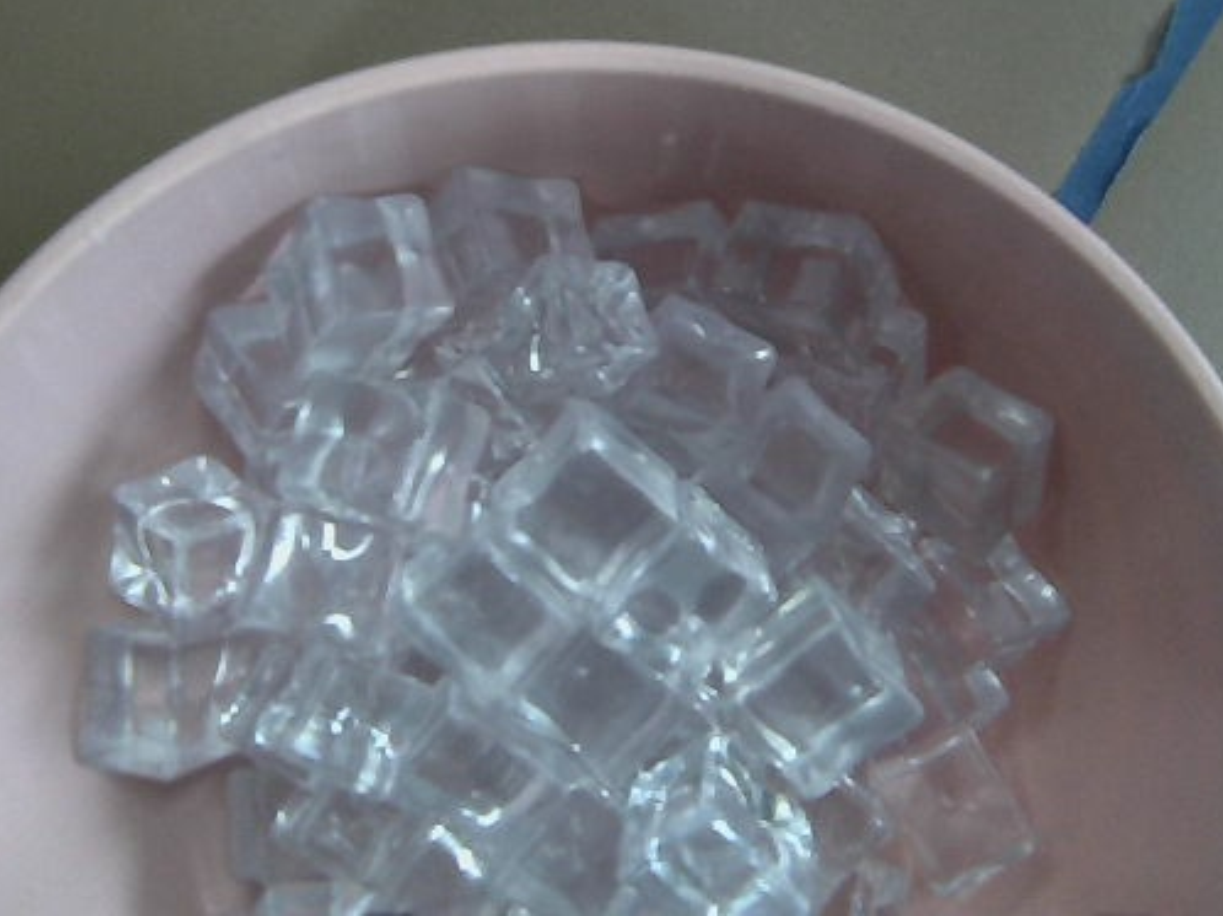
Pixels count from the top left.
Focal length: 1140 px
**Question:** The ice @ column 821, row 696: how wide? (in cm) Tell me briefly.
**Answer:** It measures about 2.8 cm.

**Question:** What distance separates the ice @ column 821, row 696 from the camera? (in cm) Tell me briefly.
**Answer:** The ice @ column 821, row 696 sits about 18.9 cm away.

